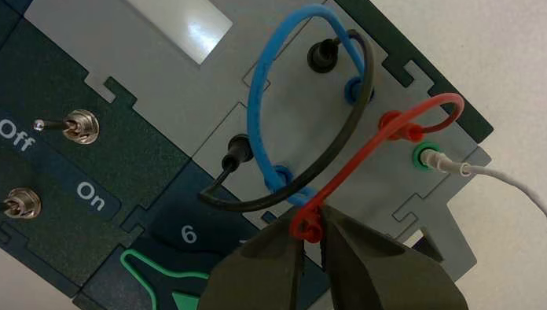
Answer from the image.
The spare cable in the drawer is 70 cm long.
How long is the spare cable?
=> 70 cm
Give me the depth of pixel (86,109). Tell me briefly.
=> The camera is 6.6 inches from pixel (86,109).
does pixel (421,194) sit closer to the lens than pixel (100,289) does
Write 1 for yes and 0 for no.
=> 1
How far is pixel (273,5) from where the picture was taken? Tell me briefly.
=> Its depth is about 6.0 inches.
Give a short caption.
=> A robot gripper reaches over a grey and dark panel with coloured cables and toggle switches.
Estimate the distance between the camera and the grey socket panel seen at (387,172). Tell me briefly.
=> Roughly 6.4 inches.
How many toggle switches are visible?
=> Two
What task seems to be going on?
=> The gripper seems to be plugging in or unplugging a red cable on the panel.
